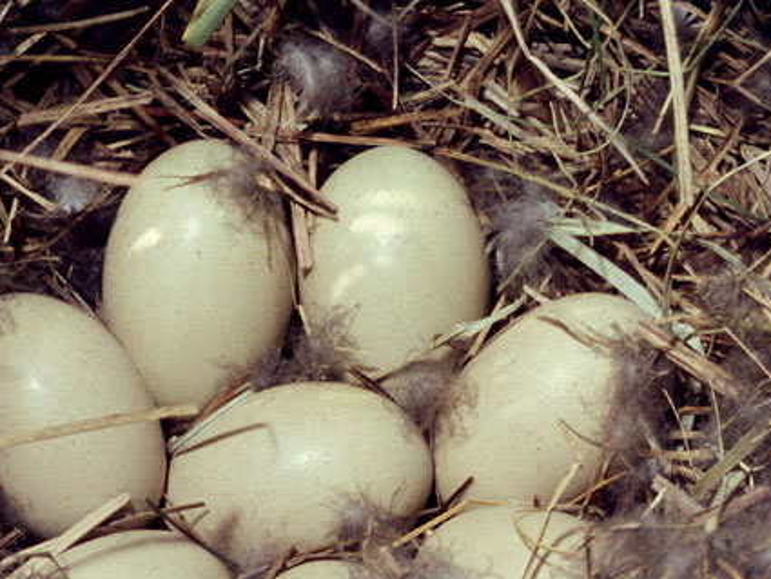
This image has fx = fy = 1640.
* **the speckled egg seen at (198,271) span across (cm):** 3.9
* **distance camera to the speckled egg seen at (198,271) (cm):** 33.3
